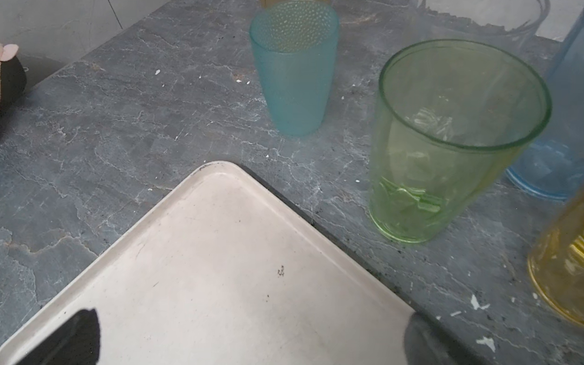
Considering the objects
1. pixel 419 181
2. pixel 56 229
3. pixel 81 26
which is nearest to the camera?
pixel 419 181

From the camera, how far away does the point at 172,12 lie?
1.669ft

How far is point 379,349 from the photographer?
24.5cm

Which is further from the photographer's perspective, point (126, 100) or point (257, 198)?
point (126, 100)

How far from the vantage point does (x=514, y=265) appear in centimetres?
27.5

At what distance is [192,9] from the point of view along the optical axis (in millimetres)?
507

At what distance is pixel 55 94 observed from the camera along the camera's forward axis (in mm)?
418

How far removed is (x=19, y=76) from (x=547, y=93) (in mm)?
605

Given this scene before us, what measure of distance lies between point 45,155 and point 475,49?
1.489ft

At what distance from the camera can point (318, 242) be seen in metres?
0.280

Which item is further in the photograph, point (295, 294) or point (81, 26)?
point (81, 26)

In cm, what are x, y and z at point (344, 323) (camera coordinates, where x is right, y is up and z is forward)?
(3.7, -9.7, 25.3)

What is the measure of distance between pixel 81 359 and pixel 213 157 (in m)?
0.266

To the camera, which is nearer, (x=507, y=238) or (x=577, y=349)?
(x=577, y=349)

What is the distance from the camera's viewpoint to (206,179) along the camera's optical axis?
0.323 m

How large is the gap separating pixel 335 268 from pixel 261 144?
0.147 m

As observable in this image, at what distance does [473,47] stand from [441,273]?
0.161 metres

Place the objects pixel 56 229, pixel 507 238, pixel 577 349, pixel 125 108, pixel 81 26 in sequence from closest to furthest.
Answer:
1. pixel 577 349
2. pixel 507 238
3. pixel 56 229
4. pixel 125 108
5. pixel 81 26

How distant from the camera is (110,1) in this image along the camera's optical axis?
1.718ft

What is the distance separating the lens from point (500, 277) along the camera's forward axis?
0.886ft

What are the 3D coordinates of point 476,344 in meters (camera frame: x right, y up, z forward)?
(0.126, -0.103, 0.248)

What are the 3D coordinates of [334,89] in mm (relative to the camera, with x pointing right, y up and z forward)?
(49, 108, 384)

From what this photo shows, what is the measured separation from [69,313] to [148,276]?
7.2 centimetres
